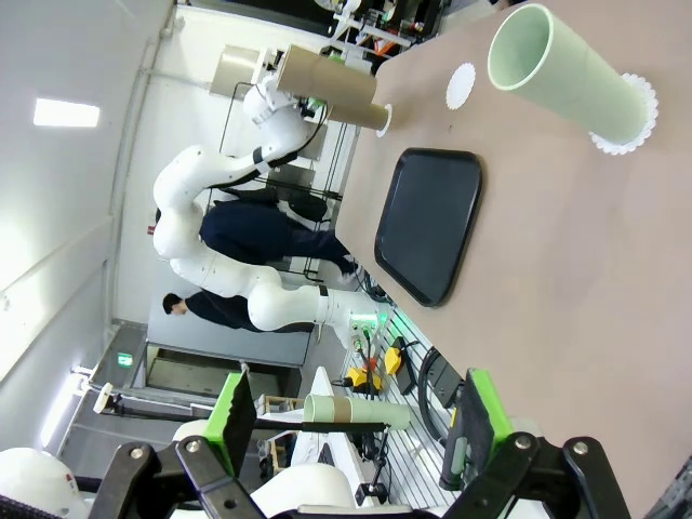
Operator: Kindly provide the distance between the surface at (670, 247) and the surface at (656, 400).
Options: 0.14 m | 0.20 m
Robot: 0.14 m
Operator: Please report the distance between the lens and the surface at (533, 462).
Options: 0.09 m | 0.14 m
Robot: 0.09 m
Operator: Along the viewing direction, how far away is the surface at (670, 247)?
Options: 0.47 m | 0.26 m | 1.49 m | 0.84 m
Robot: 0.26 m
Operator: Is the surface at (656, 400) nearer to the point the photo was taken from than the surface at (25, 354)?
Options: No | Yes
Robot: Yes
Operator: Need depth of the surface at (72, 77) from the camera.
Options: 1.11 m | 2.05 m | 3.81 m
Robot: 2.05 m
